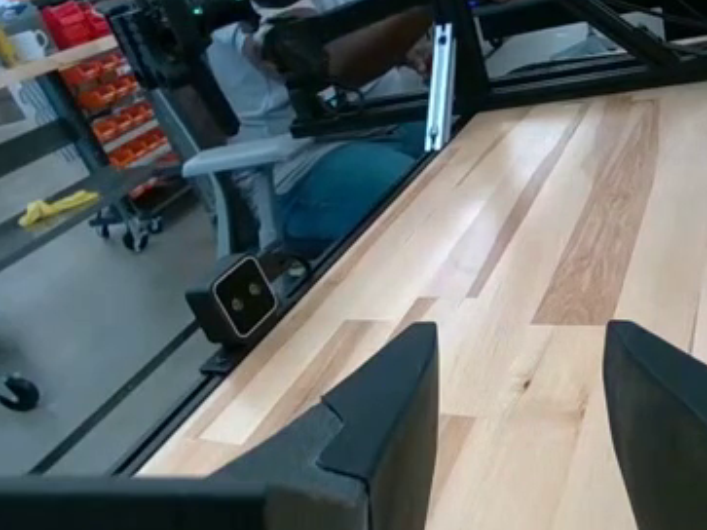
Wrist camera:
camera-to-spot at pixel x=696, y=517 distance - 6.6 centimetres.
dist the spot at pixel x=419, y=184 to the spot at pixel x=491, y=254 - 18.1 centimetres.
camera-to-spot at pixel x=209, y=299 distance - 41.7 centimetres.
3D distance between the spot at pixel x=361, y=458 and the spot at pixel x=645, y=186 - 44.4 centimetres.
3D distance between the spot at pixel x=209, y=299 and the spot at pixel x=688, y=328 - 28.4 centimetres.
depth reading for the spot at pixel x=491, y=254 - 43.8 centimetres.
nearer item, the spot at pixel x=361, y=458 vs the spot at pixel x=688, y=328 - The spot at pixel x=361, y=458.
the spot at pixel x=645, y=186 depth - 44.4 centimetres.
